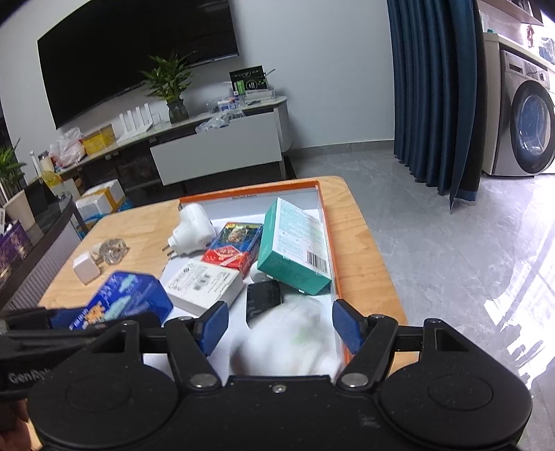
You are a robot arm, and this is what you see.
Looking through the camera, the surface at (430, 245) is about 836 mm away.
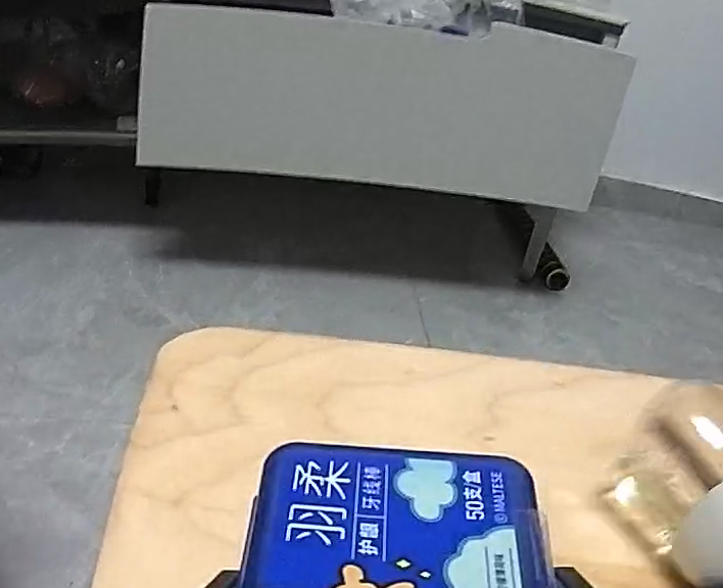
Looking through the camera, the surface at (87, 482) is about 709 mm away.
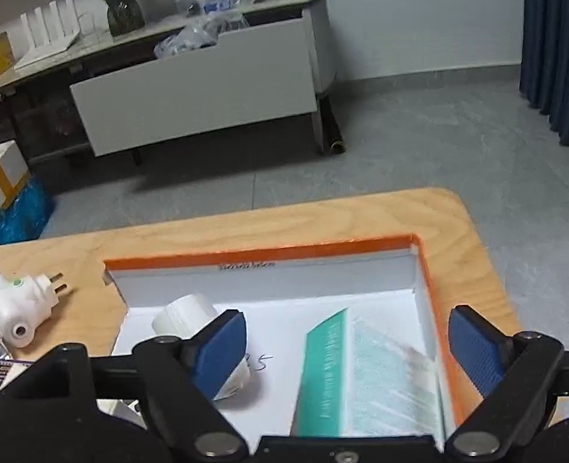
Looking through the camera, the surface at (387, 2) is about 1283 mm away.
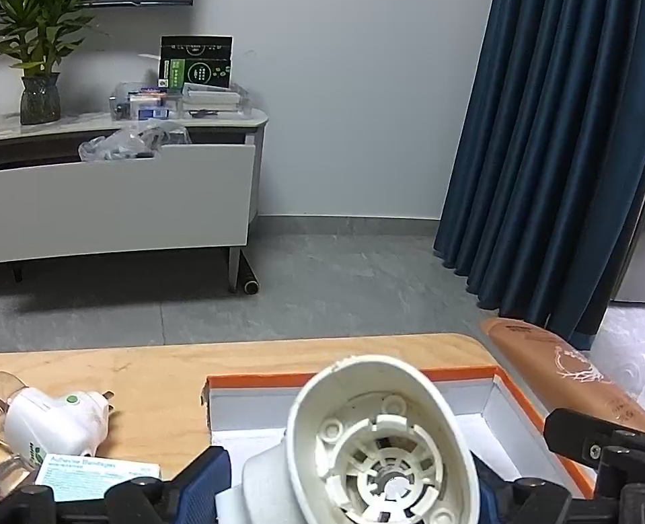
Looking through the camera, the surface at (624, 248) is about 1080 mm away.
